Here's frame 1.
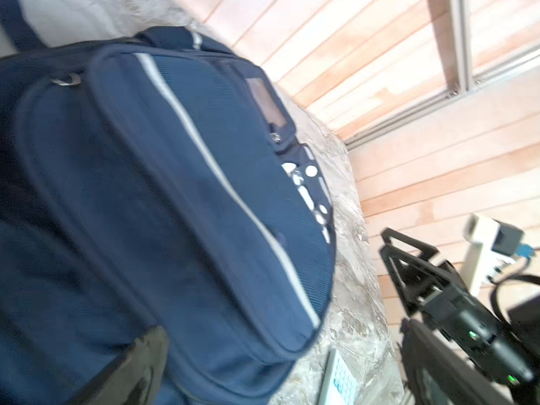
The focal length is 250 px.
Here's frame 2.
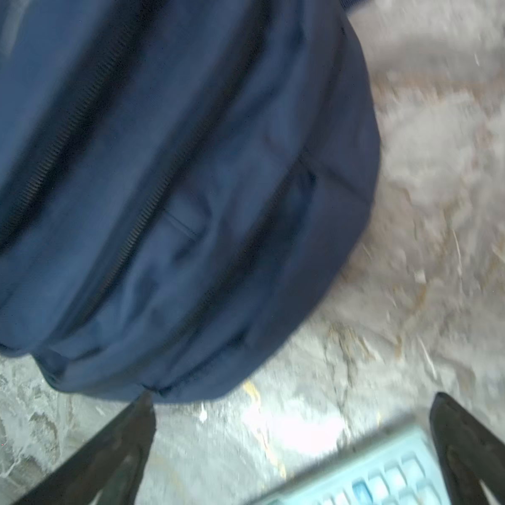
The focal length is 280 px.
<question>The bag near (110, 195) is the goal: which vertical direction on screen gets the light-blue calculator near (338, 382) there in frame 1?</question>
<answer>Up.</answer>
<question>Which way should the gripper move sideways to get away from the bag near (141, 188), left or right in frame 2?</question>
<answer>Right.</answer>
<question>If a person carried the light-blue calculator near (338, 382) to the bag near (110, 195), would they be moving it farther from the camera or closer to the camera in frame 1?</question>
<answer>Closer.</answer>
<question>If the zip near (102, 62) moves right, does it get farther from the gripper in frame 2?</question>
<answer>No.</answer>
